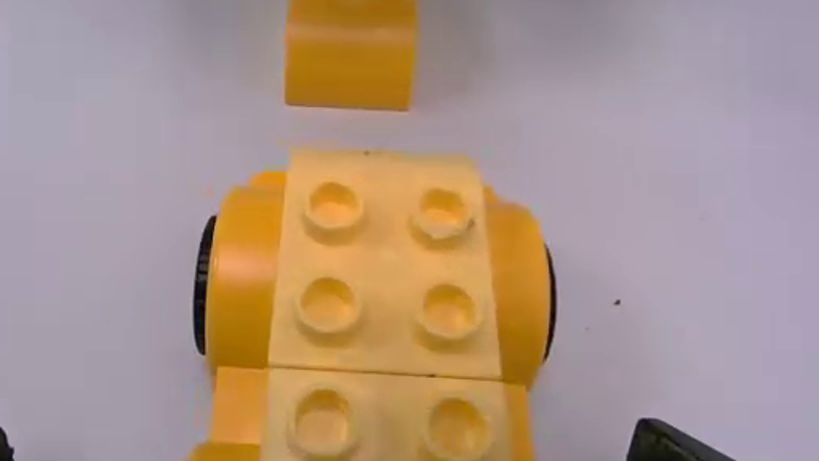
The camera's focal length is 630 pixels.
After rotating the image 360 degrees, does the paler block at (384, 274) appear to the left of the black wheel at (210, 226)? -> no
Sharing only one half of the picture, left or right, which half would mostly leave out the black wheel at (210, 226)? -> right
